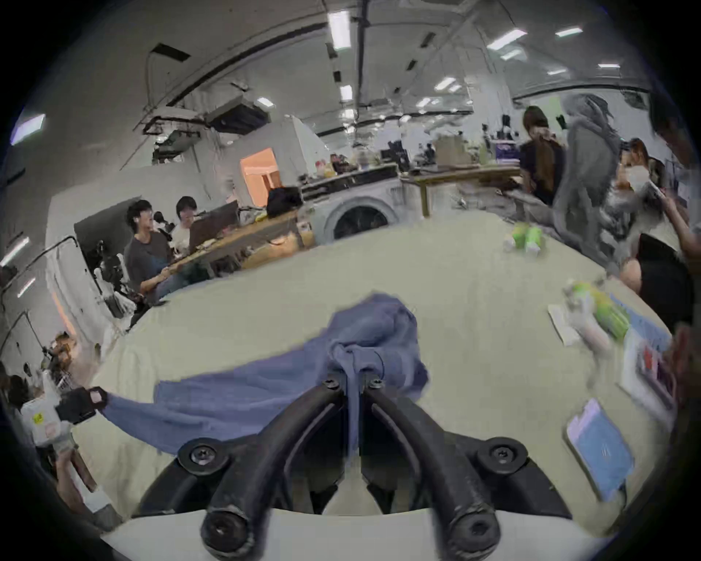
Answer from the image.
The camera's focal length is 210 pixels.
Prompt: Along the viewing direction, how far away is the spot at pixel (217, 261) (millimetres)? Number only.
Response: 1472

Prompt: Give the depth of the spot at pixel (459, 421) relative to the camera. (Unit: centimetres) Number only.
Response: 18.7

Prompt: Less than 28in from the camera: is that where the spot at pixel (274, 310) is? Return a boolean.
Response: true

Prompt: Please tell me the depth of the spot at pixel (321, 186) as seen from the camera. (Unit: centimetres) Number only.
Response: 111.4

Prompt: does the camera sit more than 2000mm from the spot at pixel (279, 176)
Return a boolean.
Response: true

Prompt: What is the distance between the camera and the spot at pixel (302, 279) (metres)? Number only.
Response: 0.673

